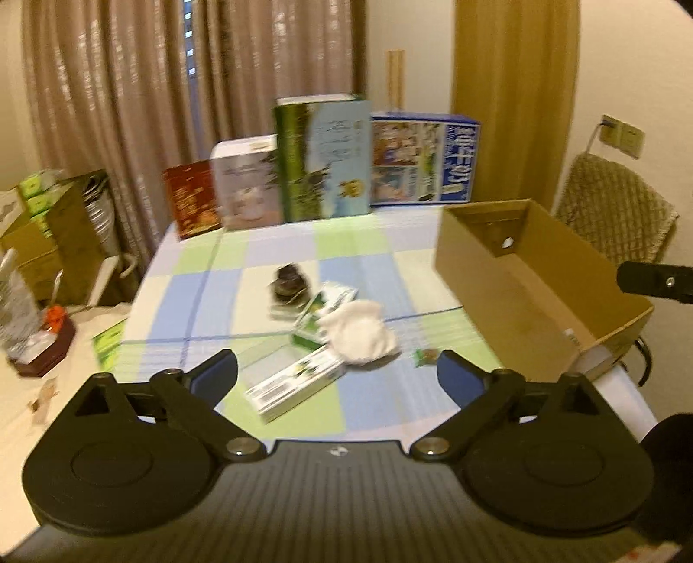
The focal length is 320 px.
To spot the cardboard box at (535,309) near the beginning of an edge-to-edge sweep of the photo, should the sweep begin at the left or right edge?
Right.
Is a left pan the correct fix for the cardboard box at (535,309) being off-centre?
No.
